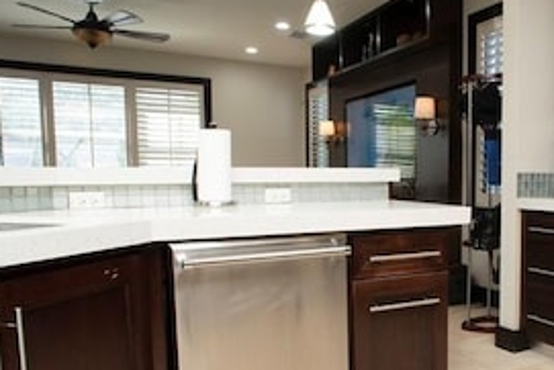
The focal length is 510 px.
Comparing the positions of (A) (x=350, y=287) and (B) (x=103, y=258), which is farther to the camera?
(A) (x=350, y=287)

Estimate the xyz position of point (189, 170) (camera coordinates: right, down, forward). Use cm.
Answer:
(-32, -5, 230)

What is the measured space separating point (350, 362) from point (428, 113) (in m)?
2.95

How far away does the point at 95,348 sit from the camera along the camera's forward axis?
4.92 ft

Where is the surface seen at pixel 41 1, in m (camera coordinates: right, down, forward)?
(-2.19, -1.80, 6.15)

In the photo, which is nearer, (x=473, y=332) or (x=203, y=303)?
(x=203, y=303)

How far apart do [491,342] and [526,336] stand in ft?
1.03

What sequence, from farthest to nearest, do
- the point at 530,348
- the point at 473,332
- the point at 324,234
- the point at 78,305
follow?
the point at 473,332 > the point at 530,348 > the point at 324,234 > the point at 78,305

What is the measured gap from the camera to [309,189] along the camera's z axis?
97.1 inches

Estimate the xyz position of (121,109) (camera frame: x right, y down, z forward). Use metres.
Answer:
(-1.94, -0.97, 7.89)

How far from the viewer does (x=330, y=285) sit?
71.7 inches

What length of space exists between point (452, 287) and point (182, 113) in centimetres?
520

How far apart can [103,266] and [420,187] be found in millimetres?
3600

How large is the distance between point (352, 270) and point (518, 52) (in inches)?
73.8

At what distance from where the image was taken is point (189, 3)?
228 inches

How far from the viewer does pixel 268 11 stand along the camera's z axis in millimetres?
5772

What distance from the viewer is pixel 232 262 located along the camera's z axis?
1692mm

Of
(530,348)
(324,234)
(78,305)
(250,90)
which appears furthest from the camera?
(250,90)

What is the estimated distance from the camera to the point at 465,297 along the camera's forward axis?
4158mm

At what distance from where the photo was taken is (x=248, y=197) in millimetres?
2394

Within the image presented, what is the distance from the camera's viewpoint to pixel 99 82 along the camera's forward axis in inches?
308

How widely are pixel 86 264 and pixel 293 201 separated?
111 centimetres

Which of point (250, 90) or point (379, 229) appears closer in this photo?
point (379, 229)
